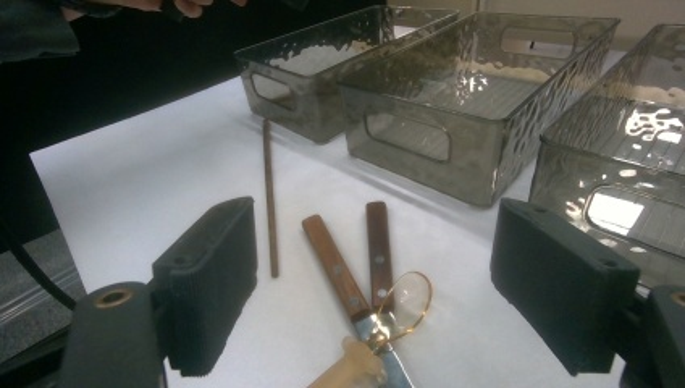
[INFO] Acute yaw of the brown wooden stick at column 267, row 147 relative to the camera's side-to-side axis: 79 degrees
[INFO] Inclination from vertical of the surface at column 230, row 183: 90 degrees
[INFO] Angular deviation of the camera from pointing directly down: 52 degrees
